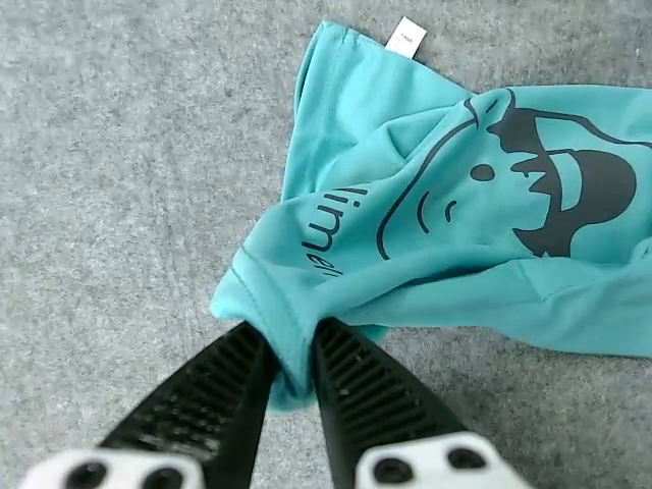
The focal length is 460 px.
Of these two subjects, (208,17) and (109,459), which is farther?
(208,17)

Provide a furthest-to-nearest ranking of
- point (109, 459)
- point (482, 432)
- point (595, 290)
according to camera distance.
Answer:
point (482, 432)
point (595, 290)
point (109, 459)

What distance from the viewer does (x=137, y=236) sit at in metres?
0.253

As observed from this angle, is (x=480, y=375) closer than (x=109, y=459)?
No

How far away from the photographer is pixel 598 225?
0.213 metres

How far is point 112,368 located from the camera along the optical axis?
0.255 m

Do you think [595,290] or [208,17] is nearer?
[595,290]

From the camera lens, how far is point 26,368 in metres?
0.262

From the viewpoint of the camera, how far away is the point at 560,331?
0.668ft

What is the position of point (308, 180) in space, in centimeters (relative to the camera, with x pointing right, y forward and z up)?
(-0.3, 22.5, 2.9)

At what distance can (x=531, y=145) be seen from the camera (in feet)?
0.698

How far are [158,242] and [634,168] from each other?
23.6 cm

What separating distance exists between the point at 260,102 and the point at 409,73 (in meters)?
0.077

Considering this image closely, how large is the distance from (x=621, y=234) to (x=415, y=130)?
0.105 m

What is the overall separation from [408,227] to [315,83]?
0.279 feet

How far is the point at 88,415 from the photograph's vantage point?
10.11 inches

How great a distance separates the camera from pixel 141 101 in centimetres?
25.3

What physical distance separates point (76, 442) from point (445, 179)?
0.792 ft

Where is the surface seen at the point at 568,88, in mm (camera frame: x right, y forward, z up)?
(116, 212, 69)

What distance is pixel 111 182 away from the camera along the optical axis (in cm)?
25.5

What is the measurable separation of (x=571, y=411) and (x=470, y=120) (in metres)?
0.147

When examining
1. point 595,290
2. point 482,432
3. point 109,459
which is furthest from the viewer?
point 482,432

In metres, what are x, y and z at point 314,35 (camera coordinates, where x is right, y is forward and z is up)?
(0.000, 0.240, 0.105)
